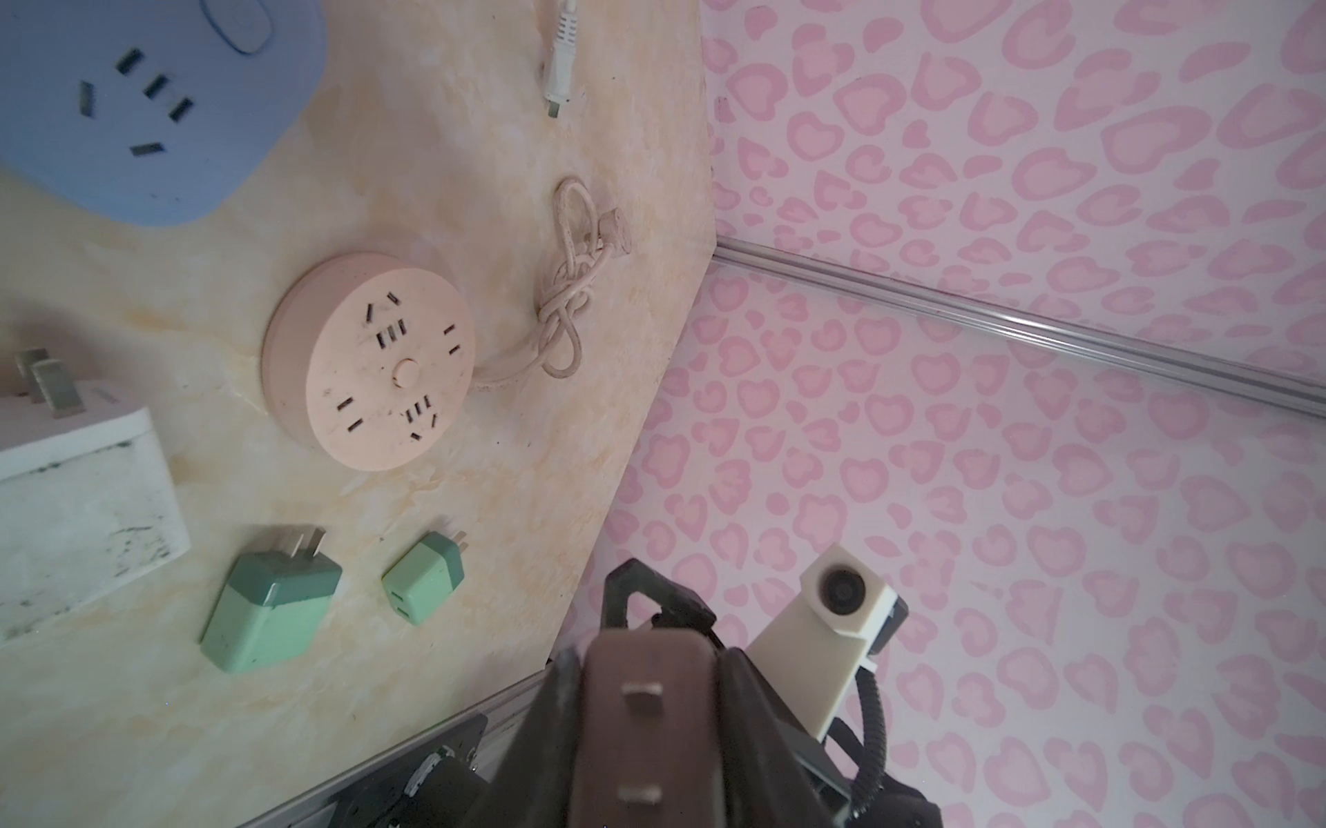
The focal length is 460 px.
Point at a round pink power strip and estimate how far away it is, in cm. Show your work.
Location: (370, 332)
Endpoints: (328, 453), (407, 265)
Size in pixels = √((407 − 328)² + (453 − 265)²) = 204 px
Real size ≈ 8.9 cm
Distance = focal length × real size ÷ size in pixels = 460 × 8.9 ÷ 204 = 20.1 cm
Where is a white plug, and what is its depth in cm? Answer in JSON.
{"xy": [563, 44], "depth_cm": 26.8}
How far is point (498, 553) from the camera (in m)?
0.439
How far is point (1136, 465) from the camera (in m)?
0.653
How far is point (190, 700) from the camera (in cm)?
21.7
